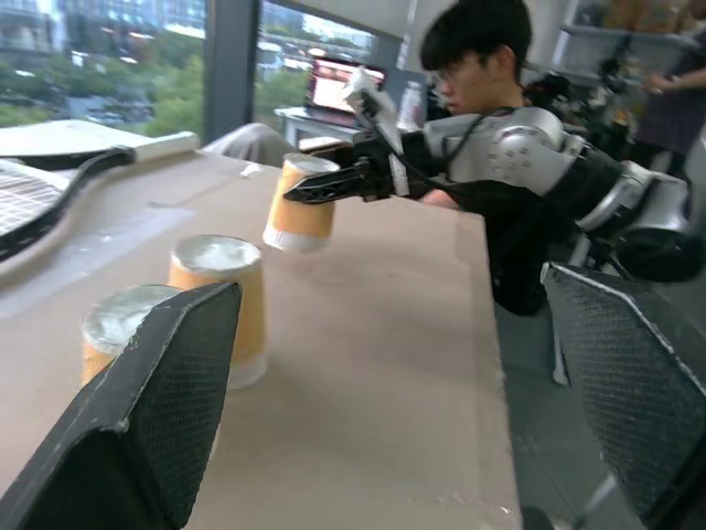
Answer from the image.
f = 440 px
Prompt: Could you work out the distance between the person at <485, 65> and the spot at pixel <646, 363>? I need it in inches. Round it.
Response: About 35in.

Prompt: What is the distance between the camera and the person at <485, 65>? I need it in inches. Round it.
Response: About 33in.

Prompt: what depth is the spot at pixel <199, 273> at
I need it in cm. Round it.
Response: About 25cm.

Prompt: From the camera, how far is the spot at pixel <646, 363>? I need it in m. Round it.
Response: About 0.07m.

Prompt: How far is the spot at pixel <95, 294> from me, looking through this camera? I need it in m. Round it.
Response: About 0.35m.

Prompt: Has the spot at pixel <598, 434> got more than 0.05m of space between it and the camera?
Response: Yes.

